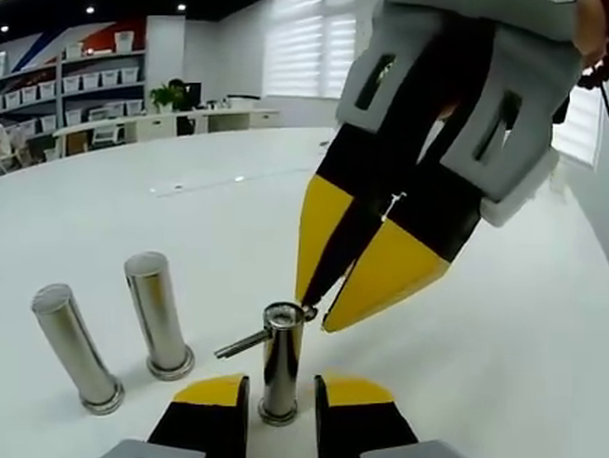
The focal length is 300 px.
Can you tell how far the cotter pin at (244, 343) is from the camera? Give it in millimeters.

90 mm

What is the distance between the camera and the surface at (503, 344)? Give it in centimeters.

16.5 cm

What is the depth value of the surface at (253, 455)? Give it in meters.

0.097 m

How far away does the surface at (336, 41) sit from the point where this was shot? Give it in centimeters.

296.7 cm

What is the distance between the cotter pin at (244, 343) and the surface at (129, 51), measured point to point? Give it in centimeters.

554.9 cm

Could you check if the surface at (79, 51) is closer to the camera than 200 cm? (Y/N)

N

